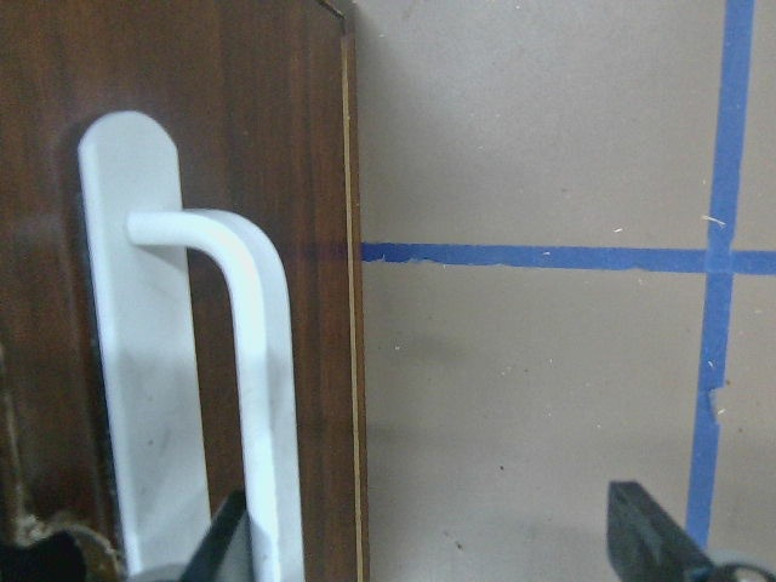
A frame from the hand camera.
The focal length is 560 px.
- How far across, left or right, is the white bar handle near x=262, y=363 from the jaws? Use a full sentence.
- The left-right offset of the white bar handle near x=262, y=363 with respect to the end effector is 3.9 cm to the left.
